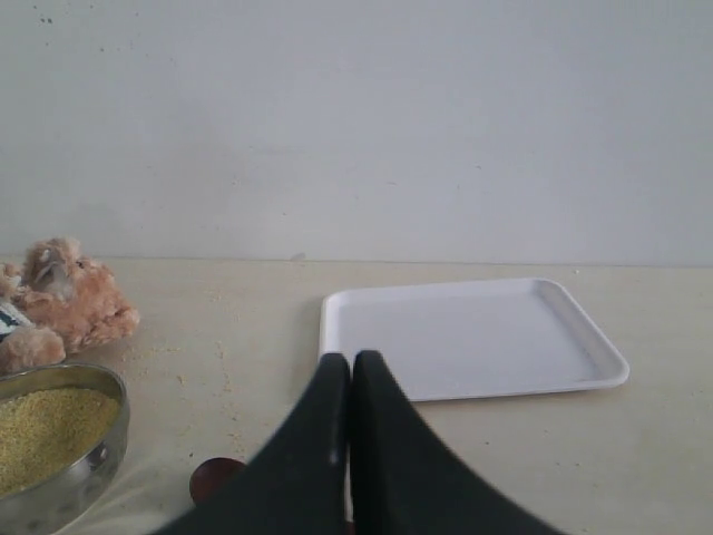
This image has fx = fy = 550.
Destination is the white tray @ (510,337). Moving the steel bowl @ (42,507) there: closer to the camera or farther from the camera? farther
In this image, would the steel bowl @ (42,507) be right or left of the white tray @ (510,337)? left
To get to the steel bowl @ (42,507), what vertical direction in the photo does the white tray @ (510,337) need to move in? down
